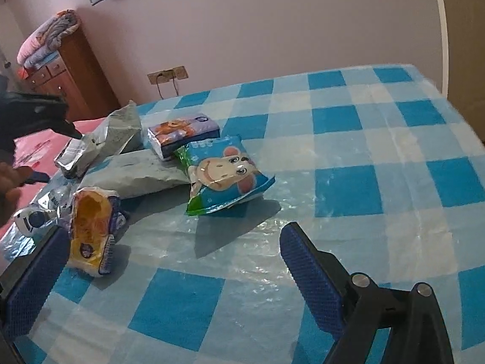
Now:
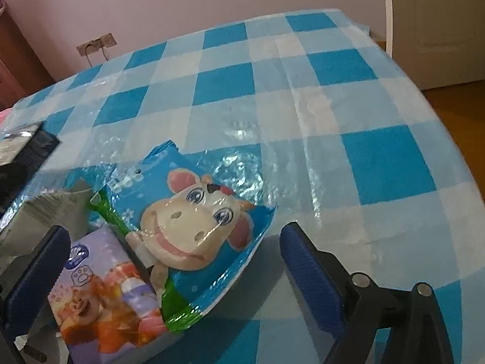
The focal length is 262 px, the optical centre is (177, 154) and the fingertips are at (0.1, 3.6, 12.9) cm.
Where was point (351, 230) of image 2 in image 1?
[438, 223]
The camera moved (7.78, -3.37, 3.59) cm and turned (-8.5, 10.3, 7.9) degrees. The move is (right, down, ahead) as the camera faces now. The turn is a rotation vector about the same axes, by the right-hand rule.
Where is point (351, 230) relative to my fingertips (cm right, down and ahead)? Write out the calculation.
In image 1: (438, 223)
Lens distortion: significant, but it mostly cancels in the depth
Without the rotation = (438, 223) rotated by (8.5, -10.3, -7.9) degrees = (358, 148)
Parallax in y = 148 - 230 = -82 px
Pixels from centre = 148 - 154 = -6 px
Depth = (focal length * move down - pixels from centre * move ahead) / parallax = (262 * (-3.37) - (-6) * 3.59) / (-82) = (-882.94 - (-21.54)) / (-82) = -861.4 / (-82) = 10.5 cm
Right of the camera ≈ 8.6 cm
Down from the camera ≈ 3.8 cm
From the fingertips = (right, down, depth) - fingertips = (8.6, 3.8, 10.5) - (0.1, 3.6, 12.9) = (8.5, 0.2, -2.4) cm
Would the fingertips close on that exact spot? no
